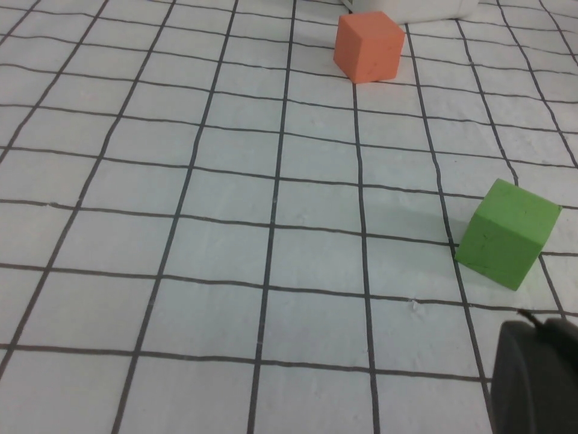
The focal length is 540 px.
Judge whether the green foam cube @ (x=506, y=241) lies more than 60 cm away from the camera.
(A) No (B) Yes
(A)
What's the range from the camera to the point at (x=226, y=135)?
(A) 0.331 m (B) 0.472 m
(A)
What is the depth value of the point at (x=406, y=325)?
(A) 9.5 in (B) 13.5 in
(A)
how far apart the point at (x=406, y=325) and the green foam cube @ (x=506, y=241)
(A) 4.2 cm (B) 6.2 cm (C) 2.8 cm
(B)
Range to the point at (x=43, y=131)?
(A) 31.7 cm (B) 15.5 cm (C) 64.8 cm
(A)
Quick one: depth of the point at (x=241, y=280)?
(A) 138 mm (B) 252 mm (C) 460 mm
(B)
